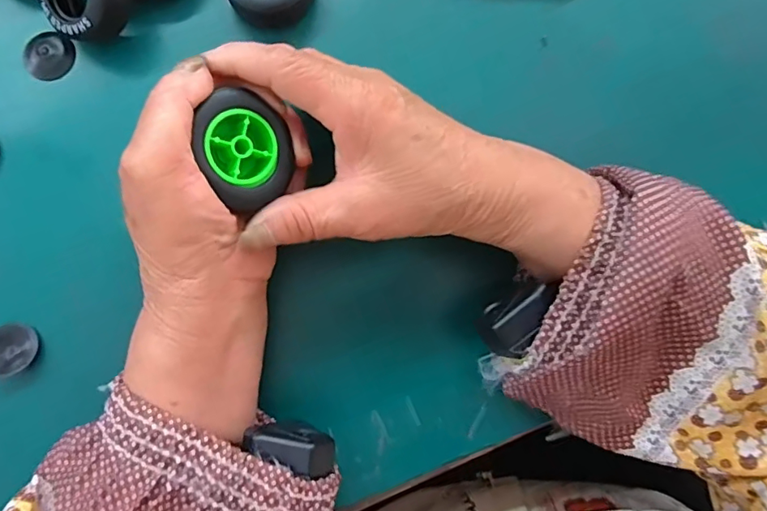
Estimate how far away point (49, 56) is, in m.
0.288
